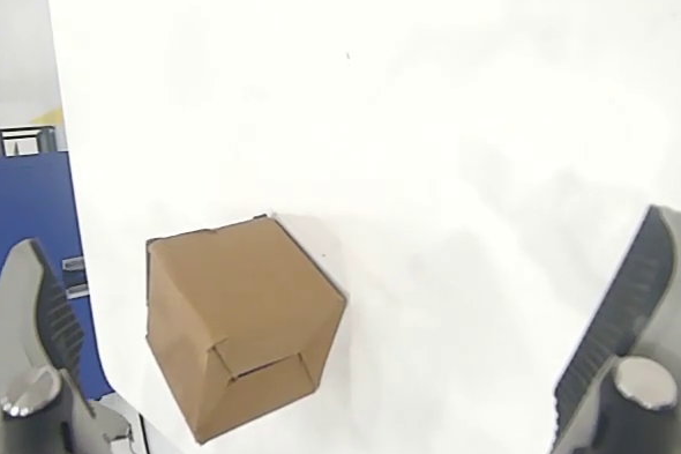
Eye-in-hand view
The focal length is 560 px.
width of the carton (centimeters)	11
